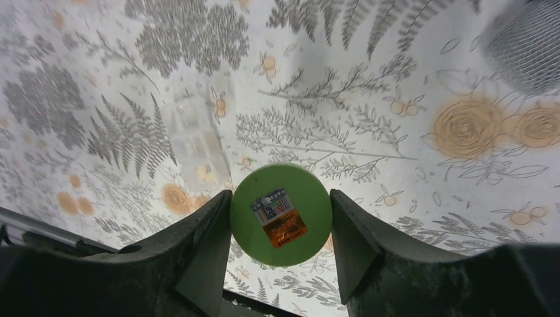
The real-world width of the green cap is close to 4.7 cm.
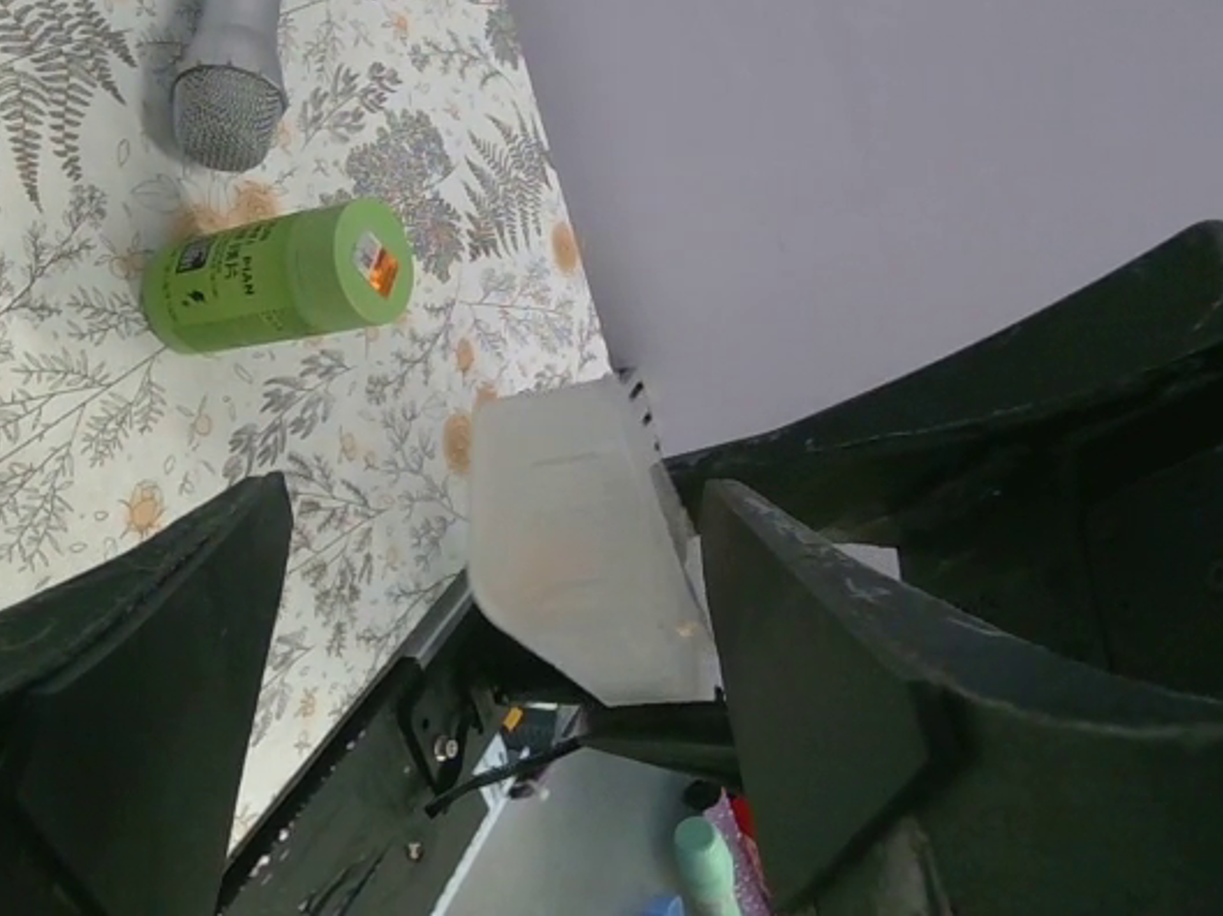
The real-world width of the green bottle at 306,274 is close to 4.6 cm.
